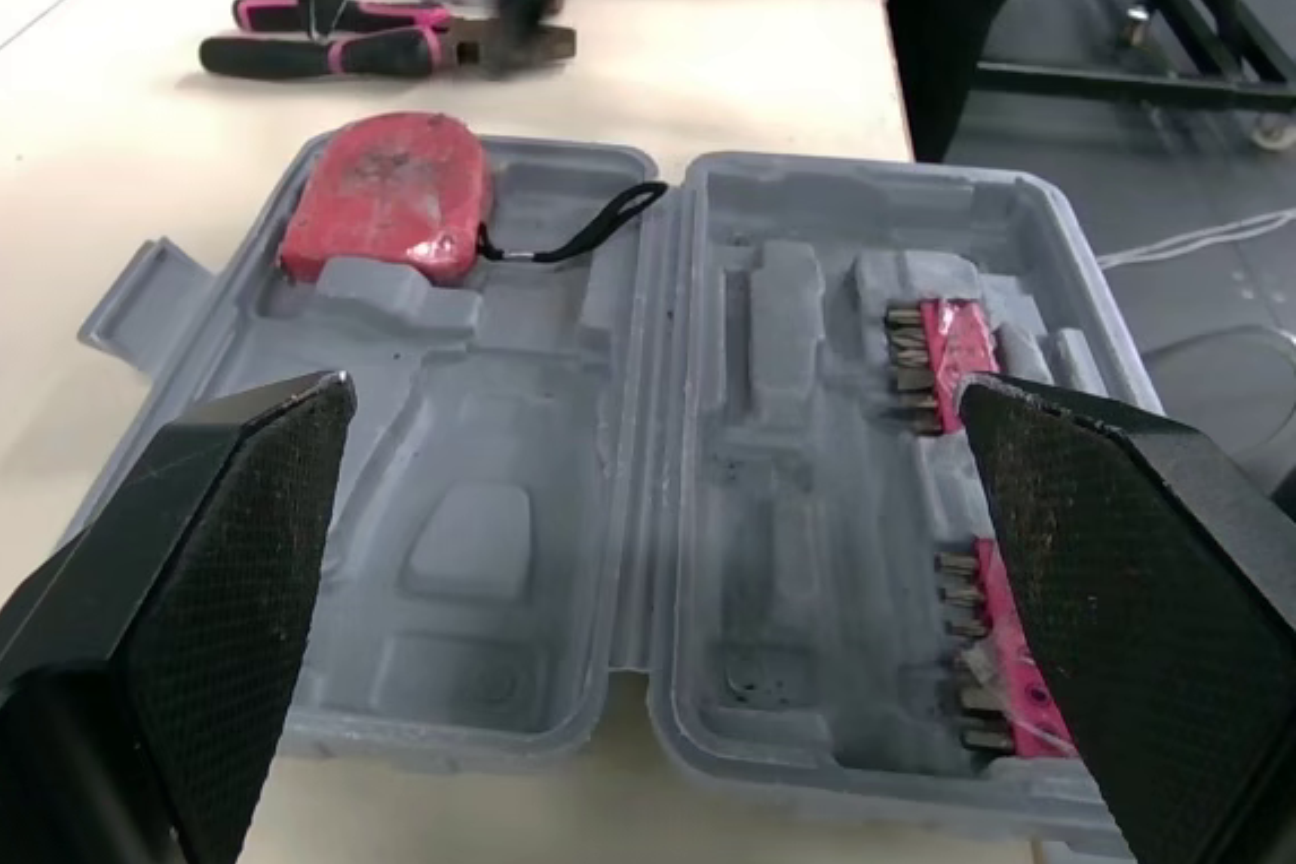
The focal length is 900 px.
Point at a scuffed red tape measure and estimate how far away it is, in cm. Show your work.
Pixel: (381, 200)
Opposite edges: (302, 195), (492, 198)
Apparent span = sqrt((492 - 302)**2 + (198 - 195)**2) = 190 px
Actual span ~ 5.9 cm
Depth = focal length * actual span / apparent span = 900 * 5.9 / 190 = 27.9 cm
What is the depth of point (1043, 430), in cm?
8.5
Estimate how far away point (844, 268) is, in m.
0.270
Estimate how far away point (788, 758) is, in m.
0.160
